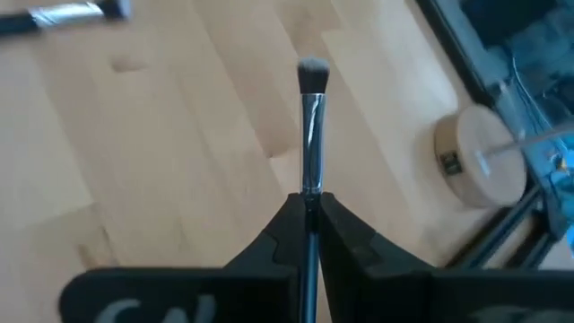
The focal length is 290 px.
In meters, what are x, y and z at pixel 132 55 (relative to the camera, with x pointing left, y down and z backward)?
(0.138, -0.097, -0.264)

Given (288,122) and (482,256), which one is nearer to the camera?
(288,122)

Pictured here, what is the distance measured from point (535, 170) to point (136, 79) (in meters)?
0.566

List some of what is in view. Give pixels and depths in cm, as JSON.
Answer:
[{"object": "makeup brush", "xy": [310, 135], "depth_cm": 10.4}, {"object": "table", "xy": [161, 170], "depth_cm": 24.6}]

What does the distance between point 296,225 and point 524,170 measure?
484mm

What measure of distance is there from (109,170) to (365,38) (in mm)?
357

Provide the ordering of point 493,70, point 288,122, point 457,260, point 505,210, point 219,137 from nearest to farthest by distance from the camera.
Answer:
point 219,137
point 288,122
point 457,260
point 505,210
point 493,70

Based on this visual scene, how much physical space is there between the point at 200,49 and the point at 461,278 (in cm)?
30.8

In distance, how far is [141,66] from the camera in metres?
0.264

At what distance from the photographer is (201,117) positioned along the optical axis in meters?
0.275

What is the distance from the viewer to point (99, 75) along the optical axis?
0.247m

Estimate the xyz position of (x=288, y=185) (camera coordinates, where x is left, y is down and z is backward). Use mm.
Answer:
(-3, 23, -292)

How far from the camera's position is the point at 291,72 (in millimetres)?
335

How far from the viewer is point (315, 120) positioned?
0.342 feet

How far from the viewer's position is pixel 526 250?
0.401 metres

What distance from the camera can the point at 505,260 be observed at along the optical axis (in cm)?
38.2

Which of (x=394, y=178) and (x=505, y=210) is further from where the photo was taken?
(x=505, y=210)

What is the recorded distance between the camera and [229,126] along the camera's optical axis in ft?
0.931
